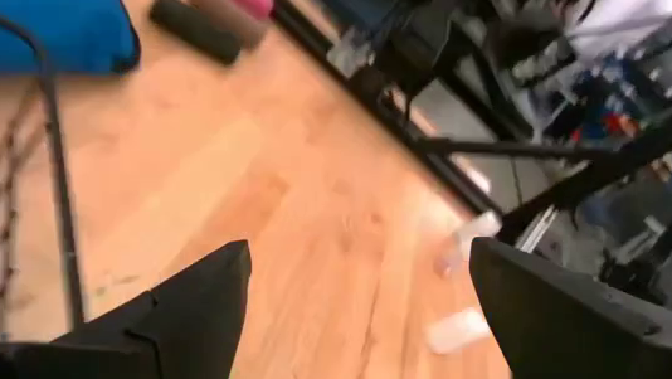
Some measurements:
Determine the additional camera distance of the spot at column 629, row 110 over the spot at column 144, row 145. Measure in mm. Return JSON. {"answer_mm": 4074}
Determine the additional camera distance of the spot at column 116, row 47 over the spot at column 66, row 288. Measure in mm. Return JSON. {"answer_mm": 85}
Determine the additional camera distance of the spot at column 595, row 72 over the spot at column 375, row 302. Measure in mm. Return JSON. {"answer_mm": 4146}
